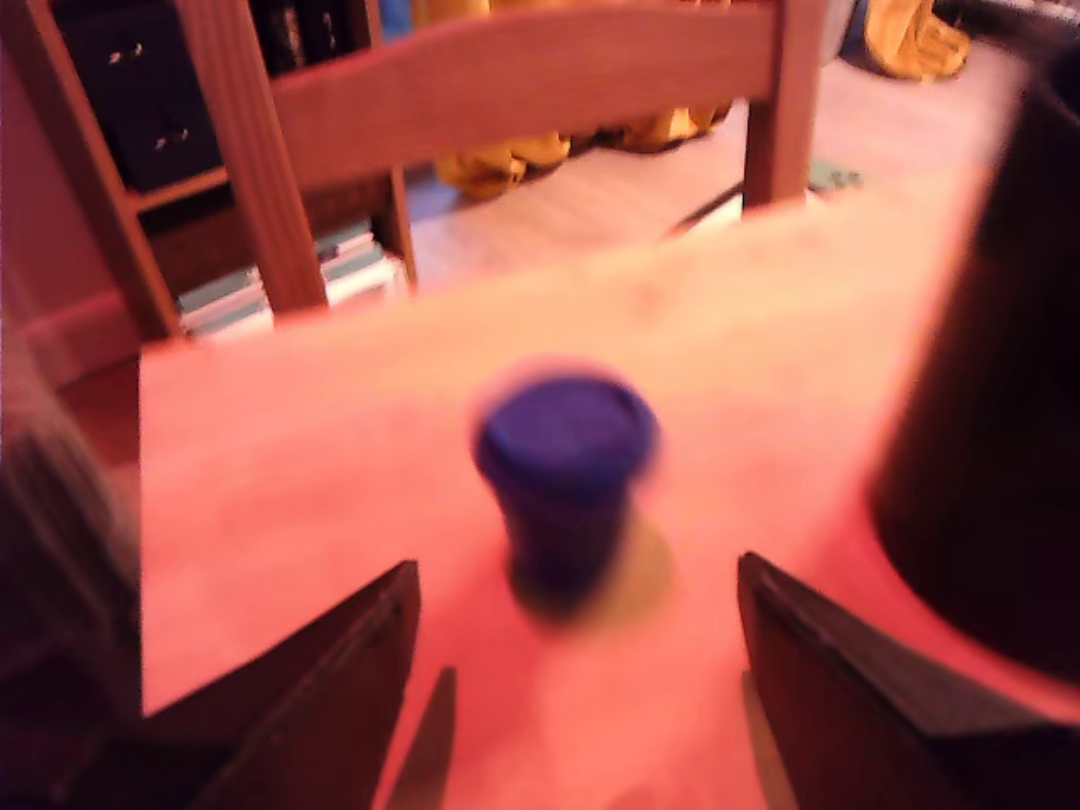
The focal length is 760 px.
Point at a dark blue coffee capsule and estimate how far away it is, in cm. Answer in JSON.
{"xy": [564, 476], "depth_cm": 13.4}
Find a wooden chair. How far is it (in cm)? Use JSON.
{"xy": [491, 85], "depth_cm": 38.3}
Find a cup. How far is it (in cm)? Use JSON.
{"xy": [998, 424], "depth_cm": 13.2}
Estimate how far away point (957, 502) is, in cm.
14.6
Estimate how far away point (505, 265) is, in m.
1.55
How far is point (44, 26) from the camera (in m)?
0.87
